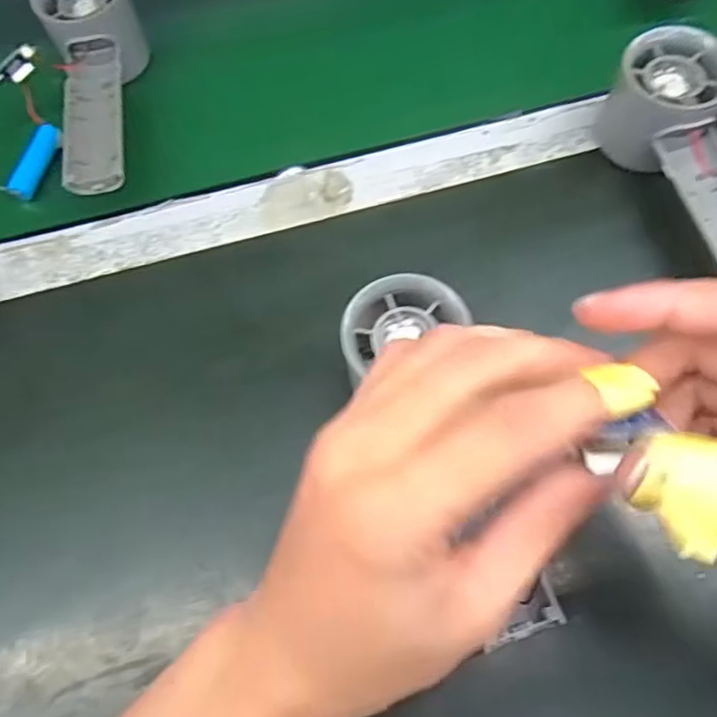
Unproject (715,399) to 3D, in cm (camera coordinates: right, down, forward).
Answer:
(11.4, 1.3, 20.1)

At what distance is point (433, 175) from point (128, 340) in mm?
202

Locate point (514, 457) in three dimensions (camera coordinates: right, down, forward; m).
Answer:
(0.039, 0.025, 0.157)

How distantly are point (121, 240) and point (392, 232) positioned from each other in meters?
0.161

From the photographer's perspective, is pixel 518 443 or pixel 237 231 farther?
pixel 237 231

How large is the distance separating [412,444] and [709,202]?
0.265 meters

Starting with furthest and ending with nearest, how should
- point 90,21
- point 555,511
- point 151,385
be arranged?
1. point 90,21
2. point 151,385
3. point 555,511

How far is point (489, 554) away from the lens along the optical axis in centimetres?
17.5

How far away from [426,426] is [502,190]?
24.6cm

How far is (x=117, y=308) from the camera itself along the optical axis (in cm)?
34.9

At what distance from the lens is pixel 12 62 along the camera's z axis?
1.207 feet

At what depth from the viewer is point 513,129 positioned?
0.385 meters

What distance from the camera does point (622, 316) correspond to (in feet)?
0.584

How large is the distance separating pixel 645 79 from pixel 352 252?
184mm

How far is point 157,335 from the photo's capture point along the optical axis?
34.9 centimetres

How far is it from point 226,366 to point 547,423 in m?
0.221

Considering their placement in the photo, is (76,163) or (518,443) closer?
(518,443)

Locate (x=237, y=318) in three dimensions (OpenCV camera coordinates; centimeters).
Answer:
(-6.9, -2.3, 35.1)

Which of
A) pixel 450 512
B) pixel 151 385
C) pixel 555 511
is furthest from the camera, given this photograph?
pixel 151 385

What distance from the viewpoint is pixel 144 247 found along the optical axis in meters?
0.363

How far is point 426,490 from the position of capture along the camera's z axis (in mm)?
154

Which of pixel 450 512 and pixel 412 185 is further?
pixel 412 185

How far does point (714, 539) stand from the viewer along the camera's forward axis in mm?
151
